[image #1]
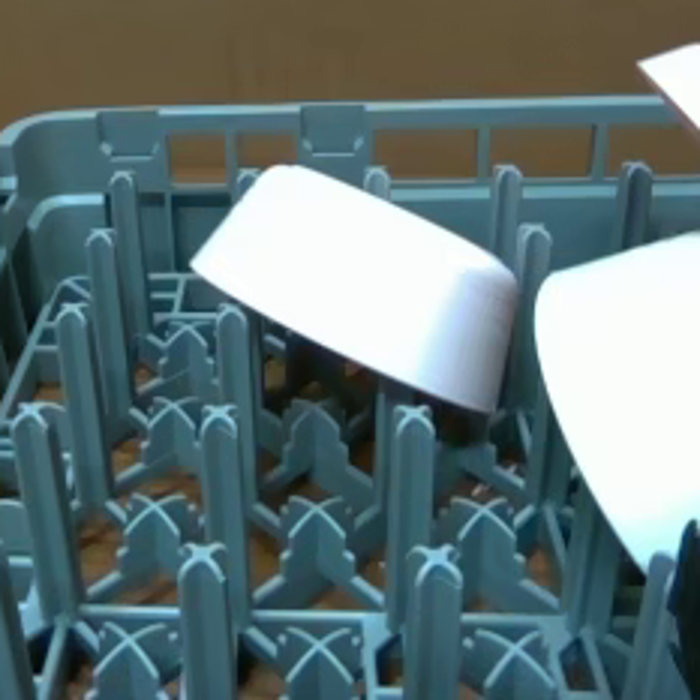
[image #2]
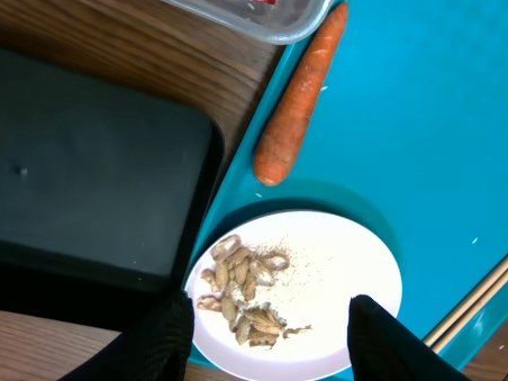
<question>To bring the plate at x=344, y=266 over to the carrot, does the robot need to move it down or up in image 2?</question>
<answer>Up</answer>
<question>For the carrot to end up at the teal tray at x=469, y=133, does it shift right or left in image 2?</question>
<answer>Right</answer>
